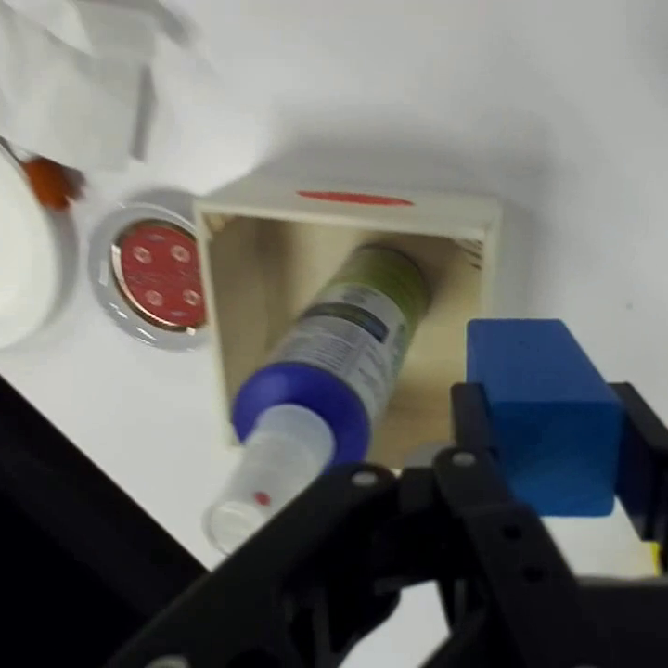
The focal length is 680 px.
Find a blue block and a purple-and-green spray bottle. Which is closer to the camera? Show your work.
Blue block: at (544, 366), depth ≈ 16.7 cm
Purple-and-green spray bottle: at (344, 344), depth ≈ 26.5 cm
Comparison: 16.7 < 26.5
Closer: blue block
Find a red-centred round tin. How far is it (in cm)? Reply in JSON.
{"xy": [158, 273], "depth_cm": 38.5}
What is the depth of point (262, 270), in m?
0.377
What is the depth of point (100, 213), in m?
0.376
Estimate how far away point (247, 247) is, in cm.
35.5
